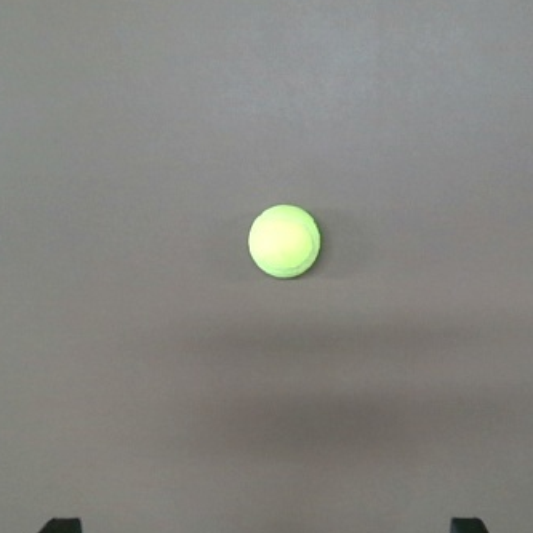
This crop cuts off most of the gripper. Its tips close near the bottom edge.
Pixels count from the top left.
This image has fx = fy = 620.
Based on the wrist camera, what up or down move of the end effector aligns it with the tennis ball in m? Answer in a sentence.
In the end effector frame, the vertical misalignment between the approach axis and the tennis ball is 0.080 meters up.

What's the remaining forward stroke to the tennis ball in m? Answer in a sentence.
Along the tool axis, the tennis ball sits beyond the tool tip by 0.395 meters.

